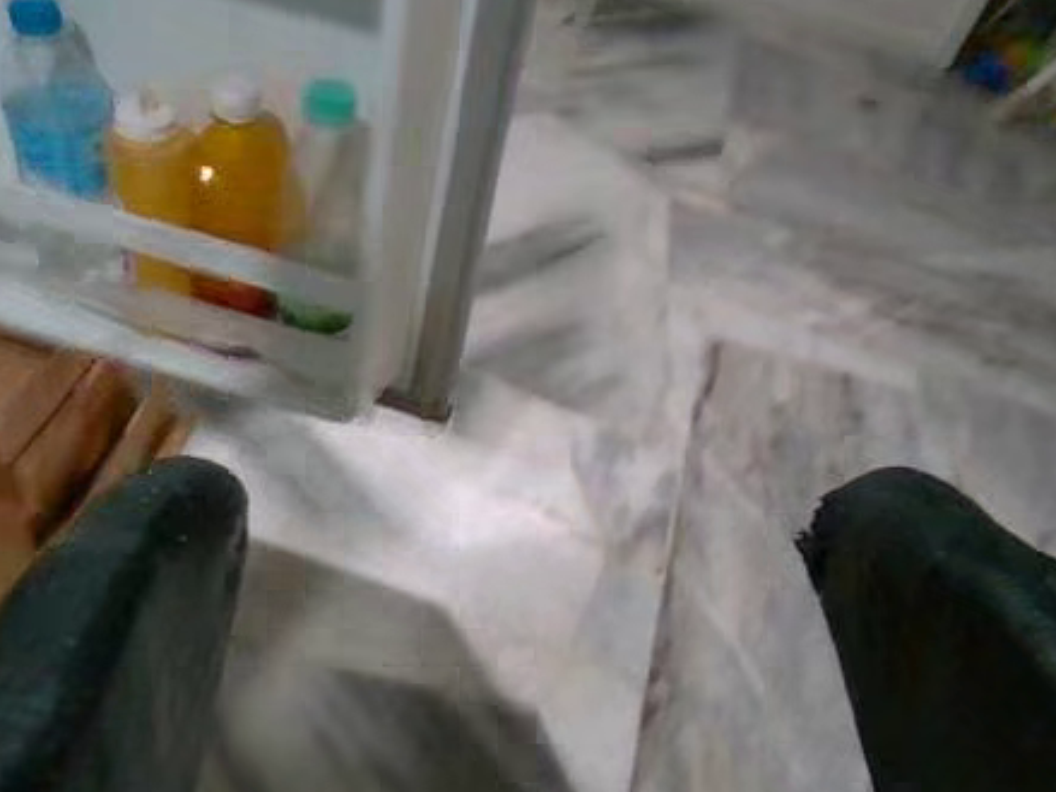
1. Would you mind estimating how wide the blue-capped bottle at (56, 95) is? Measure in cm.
6.3 cm
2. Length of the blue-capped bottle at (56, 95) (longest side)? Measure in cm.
11.1 cm
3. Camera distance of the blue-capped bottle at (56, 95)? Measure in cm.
56.0 cm
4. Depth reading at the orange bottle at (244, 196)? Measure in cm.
58.0 cm
